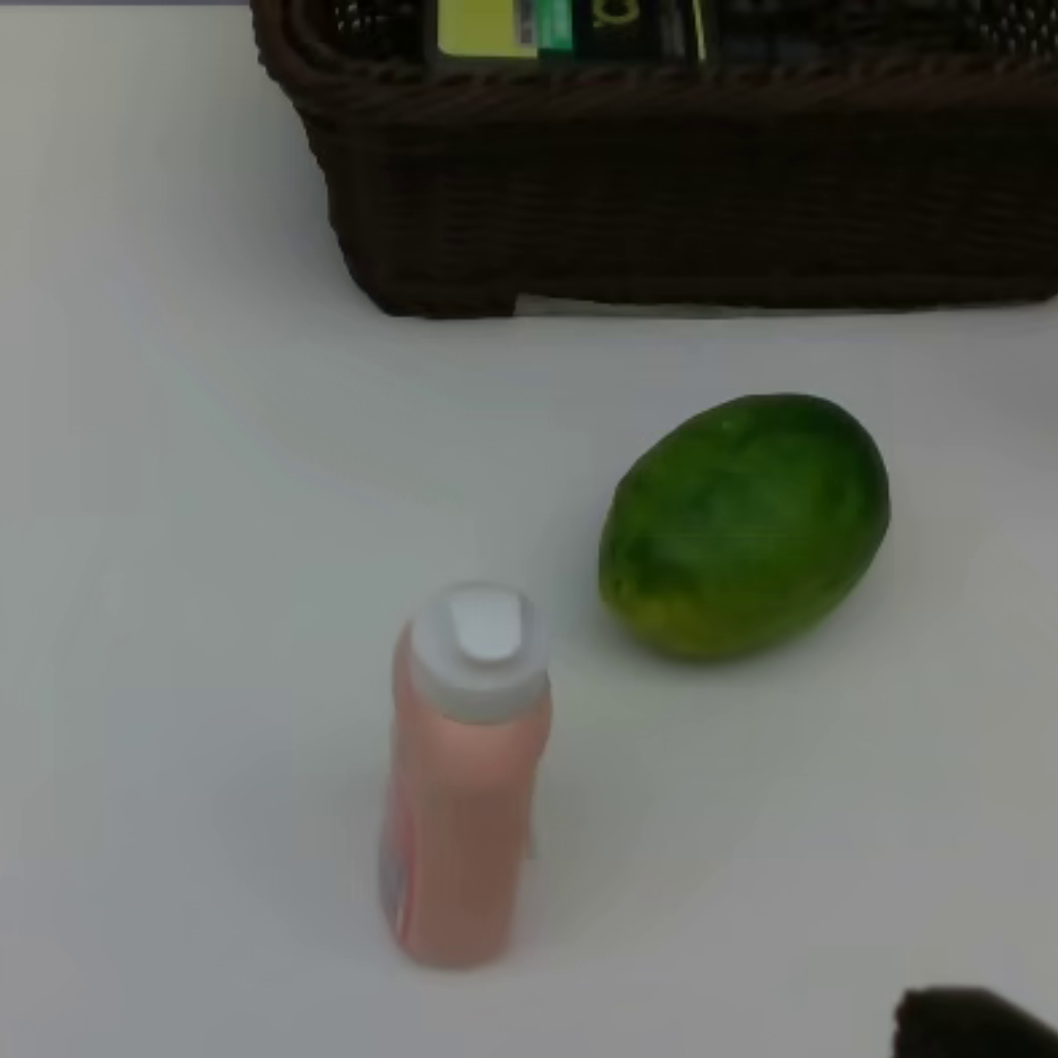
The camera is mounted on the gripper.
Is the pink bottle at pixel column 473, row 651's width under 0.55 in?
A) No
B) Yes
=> A
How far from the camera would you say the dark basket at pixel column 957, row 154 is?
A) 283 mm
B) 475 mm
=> B
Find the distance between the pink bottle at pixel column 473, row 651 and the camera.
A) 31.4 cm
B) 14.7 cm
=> A
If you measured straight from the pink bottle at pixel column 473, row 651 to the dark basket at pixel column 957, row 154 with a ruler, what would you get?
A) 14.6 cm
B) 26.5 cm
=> B
